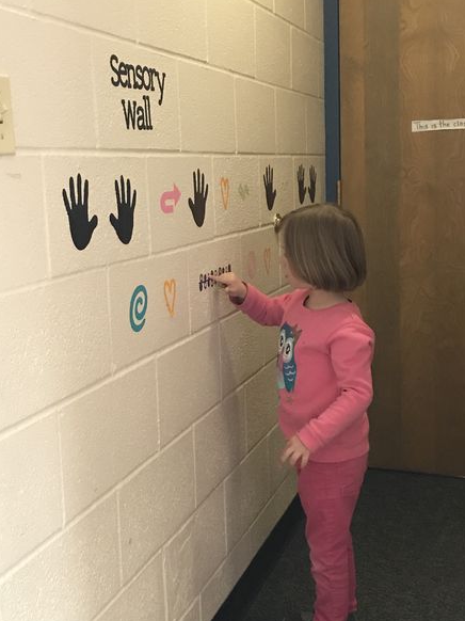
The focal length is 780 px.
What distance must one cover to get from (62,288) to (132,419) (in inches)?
15.2

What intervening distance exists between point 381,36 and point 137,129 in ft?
5.40

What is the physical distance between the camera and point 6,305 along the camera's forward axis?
124 centimetres

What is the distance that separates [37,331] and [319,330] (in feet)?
2.79

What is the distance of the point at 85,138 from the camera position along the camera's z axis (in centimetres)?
144

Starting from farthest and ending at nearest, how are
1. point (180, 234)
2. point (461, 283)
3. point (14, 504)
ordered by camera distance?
point (461, 283) → point (180, 234) → point (14, 504)

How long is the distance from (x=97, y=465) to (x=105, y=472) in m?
0.04

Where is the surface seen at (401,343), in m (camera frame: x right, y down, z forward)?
(0.67, 0.13, 3.10)

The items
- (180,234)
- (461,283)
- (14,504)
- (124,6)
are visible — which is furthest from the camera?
(461,283)

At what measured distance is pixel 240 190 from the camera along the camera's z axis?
7.23ft

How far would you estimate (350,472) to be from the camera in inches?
80.7

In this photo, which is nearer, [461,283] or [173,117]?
[173,117]

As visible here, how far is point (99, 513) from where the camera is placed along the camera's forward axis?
1.54m

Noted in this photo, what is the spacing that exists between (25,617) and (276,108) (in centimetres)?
172

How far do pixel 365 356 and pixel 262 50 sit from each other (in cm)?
101

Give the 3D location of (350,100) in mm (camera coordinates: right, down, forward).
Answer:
(453, -806, 3008)

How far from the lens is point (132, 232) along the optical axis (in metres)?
1.62

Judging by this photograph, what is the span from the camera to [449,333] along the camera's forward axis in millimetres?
3045

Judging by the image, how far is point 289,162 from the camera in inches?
104

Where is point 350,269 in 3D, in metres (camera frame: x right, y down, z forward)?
(0.30, -0.10, 1.99)

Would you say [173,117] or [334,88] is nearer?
[173,117]

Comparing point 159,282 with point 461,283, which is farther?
point 461,283

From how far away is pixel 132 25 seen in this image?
62.5 inches
